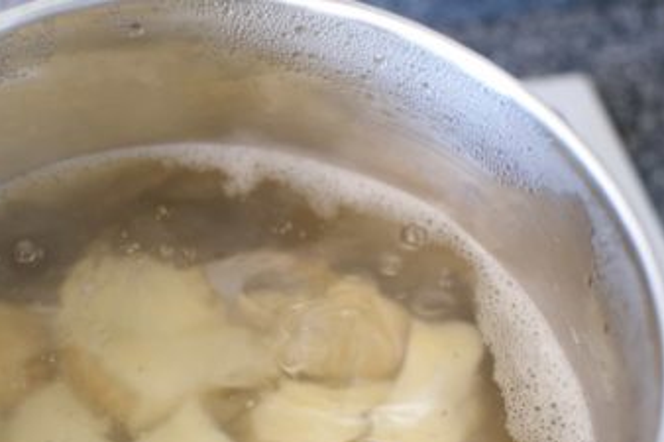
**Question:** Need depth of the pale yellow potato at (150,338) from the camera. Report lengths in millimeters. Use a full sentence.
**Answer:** From the lens, the pale yellow potato at (150,338) is about 437 millimeters away.

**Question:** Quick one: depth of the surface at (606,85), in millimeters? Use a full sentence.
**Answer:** From the lens, the surface at (606,85) is about 532 millimeters away.

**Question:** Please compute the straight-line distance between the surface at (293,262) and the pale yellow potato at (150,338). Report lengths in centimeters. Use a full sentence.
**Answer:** As the crow flies, the surface at (293,262) to the pale yellow potato at (150,338) is 4.2 centimeters.

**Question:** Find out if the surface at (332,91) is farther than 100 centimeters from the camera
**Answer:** nope

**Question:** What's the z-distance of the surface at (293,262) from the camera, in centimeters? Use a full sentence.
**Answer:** The range from the camera to the surface at (293,262) is 45.8 centimeters.

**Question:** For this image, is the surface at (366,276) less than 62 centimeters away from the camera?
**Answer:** yep

